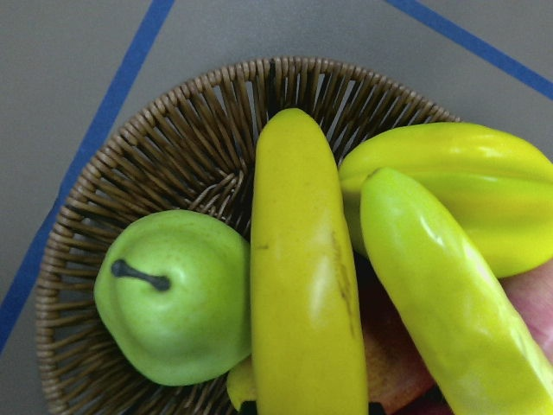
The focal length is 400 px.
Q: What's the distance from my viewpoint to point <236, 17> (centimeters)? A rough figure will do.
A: roughly 22 cm
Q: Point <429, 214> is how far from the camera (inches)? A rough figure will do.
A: roughly 5 in
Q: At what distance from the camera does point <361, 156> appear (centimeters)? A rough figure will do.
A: roughly 19 cm
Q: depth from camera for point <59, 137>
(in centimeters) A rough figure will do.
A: roughly 21 cm
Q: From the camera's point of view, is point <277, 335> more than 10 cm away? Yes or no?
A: yes
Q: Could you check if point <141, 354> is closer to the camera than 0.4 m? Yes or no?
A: yes
